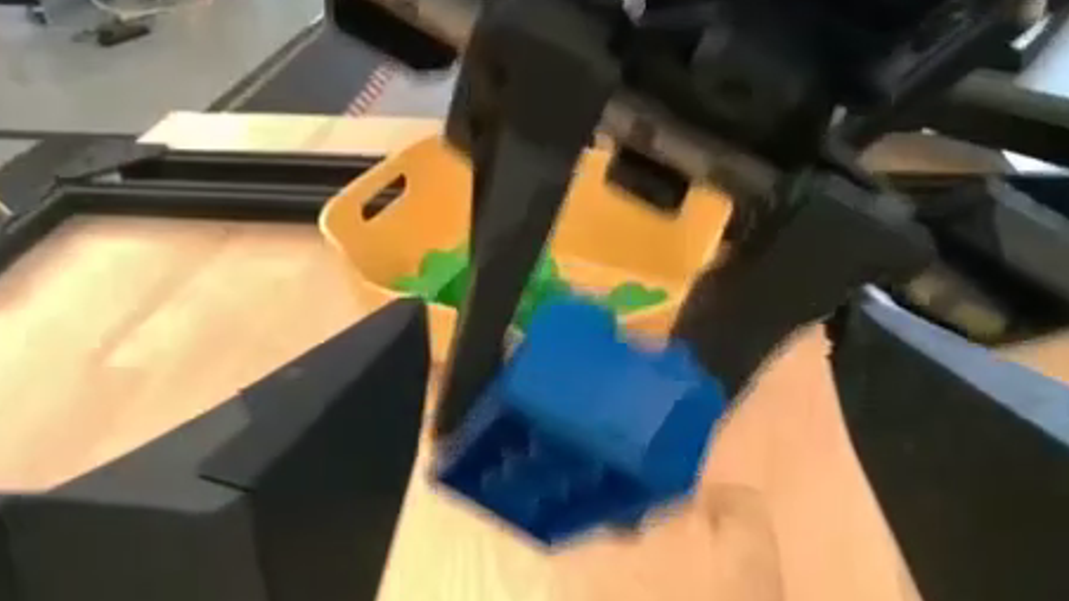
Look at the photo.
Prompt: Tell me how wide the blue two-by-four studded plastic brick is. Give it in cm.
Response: 3.4 cm

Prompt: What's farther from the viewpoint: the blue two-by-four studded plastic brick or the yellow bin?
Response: the yellow bin

